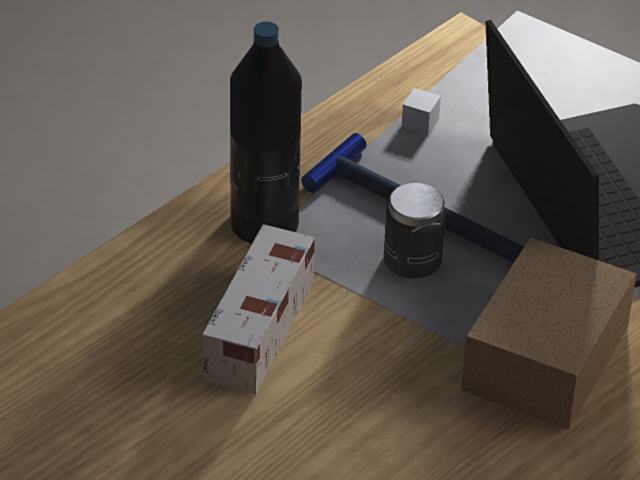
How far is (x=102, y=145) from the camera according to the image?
415.8cm

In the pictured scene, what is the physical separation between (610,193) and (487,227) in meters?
0.173

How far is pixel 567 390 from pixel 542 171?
35.8 cm

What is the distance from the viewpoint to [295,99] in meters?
2.732

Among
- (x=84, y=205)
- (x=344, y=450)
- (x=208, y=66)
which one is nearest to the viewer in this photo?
(x=344, y=450)

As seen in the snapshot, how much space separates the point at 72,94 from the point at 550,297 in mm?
1789

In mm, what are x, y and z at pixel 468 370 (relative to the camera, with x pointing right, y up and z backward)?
(175, -154, -2659)

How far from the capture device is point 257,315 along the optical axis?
8.738ft

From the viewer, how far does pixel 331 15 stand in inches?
175.94

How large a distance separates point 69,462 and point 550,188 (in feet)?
2.318

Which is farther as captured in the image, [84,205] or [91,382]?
[84,205]

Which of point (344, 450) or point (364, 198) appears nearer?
point (344, 450)

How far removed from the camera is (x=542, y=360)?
8.524 ft

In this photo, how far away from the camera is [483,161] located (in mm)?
3000

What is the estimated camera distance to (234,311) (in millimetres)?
2668

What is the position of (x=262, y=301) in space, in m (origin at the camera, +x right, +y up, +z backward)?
(-0.068, -0.073, -2.681)

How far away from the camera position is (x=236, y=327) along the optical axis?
2.648 metres
